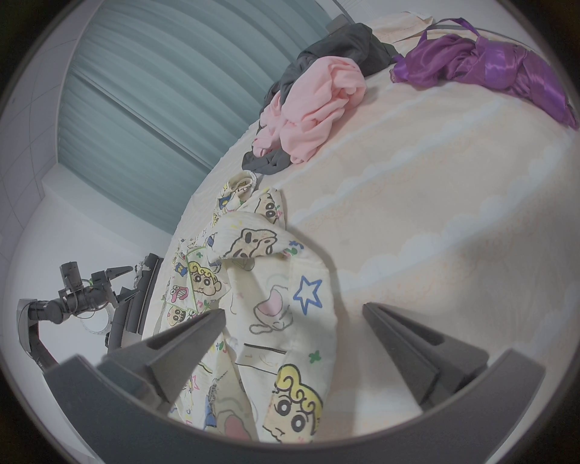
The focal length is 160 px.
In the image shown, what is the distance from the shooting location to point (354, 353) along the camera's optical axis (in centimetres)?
7.2

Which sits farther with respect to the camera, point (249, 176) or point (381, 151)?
point (249, 176)

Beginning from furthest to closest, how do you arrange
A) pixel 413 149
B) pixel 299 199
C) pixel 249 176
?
pixel 249 176 > pixel 299 199 > pixel 413 149

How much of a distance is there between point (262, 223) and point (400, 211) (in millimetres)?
115

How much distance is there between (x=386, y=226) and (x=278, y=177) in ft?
0.59

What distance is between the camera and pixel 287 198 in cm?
18.8

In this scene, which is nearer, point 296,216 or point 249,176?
point 296,216

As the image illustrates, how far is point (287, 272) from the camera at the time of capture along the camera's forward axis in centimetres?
13.1

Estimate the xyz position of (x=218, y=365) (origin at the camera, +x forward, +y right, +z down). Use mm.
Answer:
(130, -77, 145)

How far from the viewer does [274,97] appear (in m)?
0.23

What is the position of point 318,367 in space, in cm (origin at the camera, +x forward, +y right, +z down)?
(7.6, 1.8, 8.2)

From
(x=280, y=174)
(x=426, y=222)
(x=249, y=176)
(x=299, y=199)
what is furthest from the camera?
(x=249, y=176)

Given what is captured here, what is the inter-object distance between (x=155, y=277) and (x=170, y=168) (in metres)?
1.56

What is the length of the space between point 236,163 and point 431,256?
60.3cm

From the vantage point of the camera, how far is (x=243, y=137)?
82.4 cm

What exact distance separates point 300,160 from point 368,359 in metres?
0.22

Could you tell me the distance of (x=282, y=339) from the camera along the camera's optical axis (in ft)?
0.33

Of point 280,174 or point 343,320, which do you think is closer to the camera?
point 343,320

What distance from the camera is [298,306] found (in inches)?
4.21

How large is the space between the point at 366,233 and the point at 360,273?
2.9cm

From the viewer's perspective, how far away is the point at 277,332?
105 millimetres

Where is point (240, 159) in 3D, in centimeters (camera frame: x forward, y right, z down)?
(51.5, -17.2, -25.8)

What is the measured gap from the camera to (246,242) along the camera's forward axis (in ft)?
0.43
